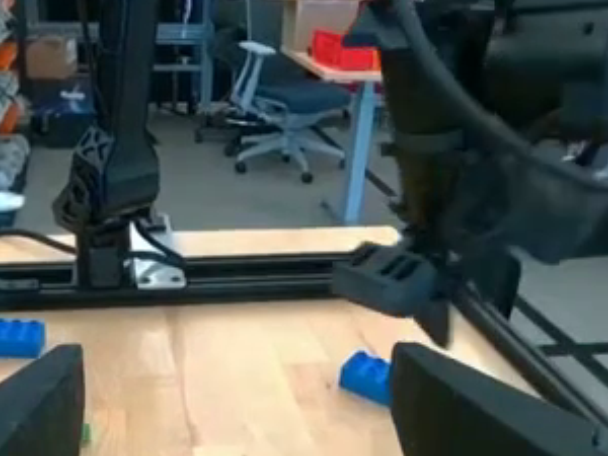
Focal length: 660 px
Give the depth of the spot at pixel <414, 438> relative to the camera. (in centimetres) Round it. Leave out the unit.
10
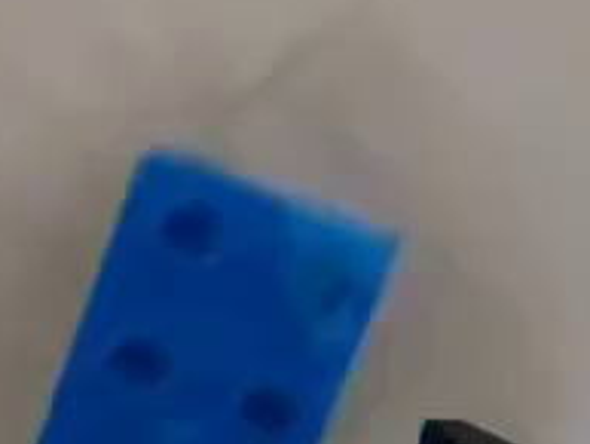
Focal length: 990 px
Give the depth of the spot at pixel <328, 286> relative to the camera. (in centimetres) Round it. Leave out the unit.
12
